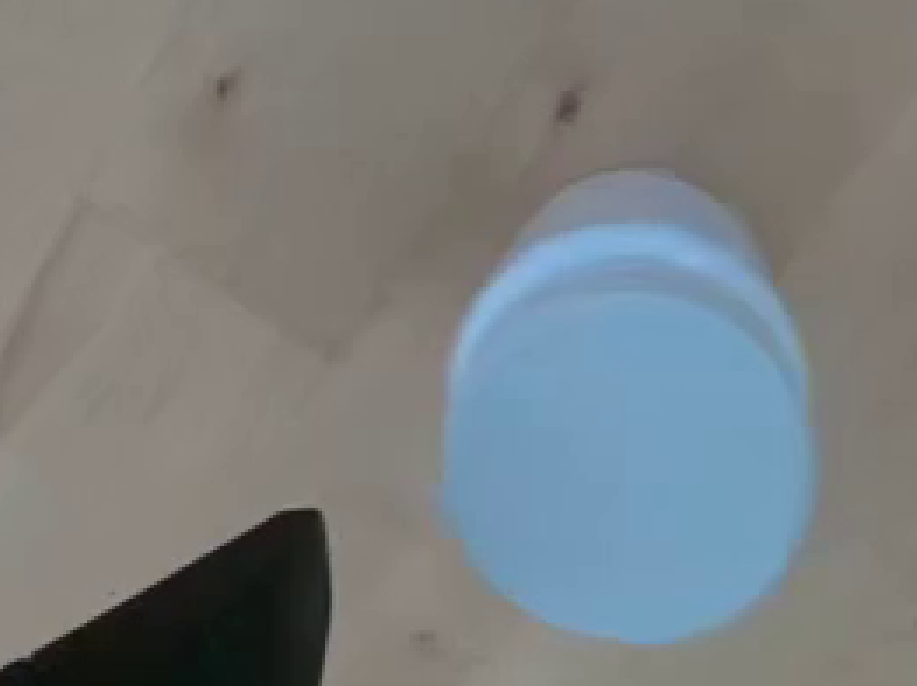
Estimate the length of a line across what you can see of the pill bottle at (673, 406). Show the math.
True size ≈ 3.4 cm
Edge pixels: (446, 406), (810, 406)
Size in pixels = 810 − 446 = 364 px
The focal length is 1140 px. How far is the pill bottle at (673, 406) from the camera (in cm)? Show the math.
Depth = focal length × true size / size in pixels = 1140 × 3.4 / 364 = 10.6 cm
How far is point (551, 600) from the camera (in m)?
0.110
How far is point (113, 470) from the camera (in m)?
0.194
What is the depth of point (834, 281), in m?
0.178
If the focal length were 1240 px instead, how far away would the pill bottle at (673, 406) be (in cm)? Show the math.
Depth = focal length × true size / size in pixels = 1240 × 3.4 / 364 = 11.6 cm
